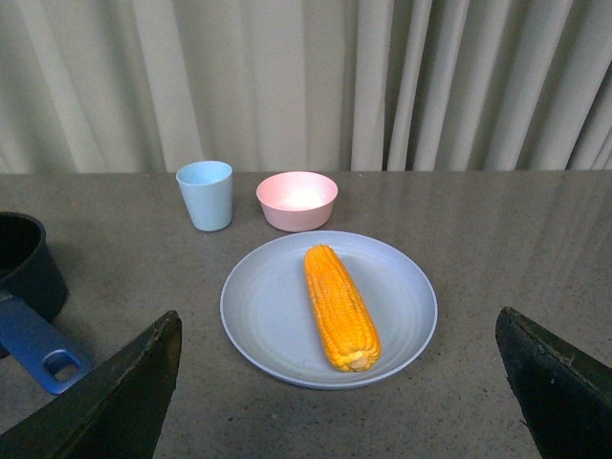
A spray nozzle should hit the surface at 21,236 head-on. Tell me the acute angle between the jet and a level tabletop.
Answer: 13°
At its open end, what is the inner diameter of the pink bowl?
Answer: 106mm
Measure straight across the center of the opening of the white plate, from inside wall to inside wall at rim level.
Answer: 202mm
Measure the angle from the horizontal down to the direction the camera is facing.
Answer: 33°
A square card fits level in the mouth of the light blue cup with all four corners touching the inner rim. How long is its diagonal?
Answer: 67mm
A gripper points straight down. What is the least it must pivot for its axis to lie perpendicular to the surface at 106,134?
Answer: 86°
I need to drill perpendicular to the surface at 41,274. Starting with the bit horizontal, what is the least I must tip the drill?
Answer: 5°
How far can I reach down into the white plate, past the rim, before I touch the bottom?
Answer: 24mm
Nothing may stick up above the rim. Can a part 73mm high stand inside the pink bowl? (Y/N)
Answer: N
